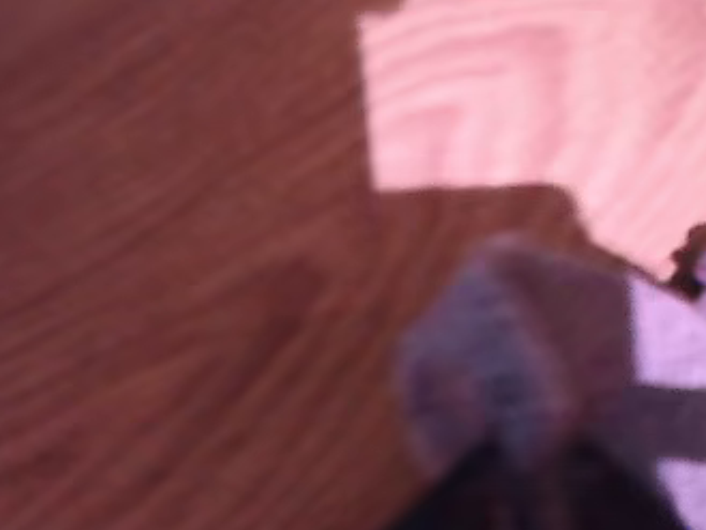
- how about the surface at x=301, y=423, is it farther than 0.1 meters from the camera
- yes
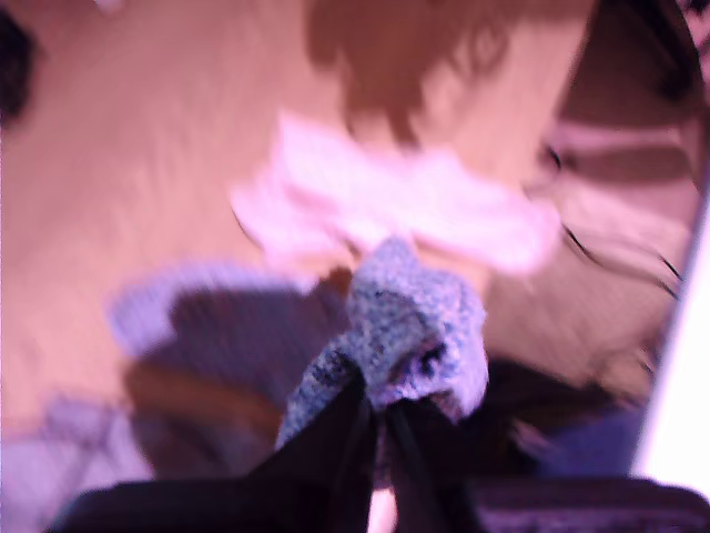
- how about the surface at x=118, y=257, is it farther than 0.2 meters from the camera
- yes
